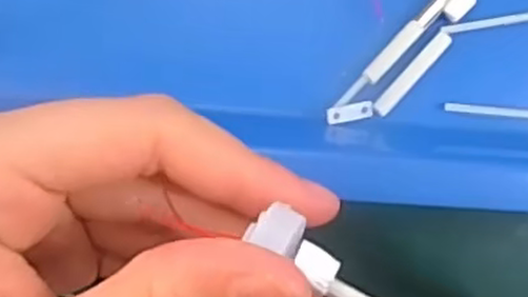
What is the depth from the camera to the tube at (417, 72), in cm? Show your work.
Edge pixels: (450, 32), (375, 115)
True span across the view ≈ 3.3 cm
Span in pixels = sqrt((450 - 375)^2 + (115 - 32)^2) = 112 px
Focal length ≈ 760 px
Distance = focal length * true span / span in pixels = 760 * 3.3 / 112 = 22.4 cm
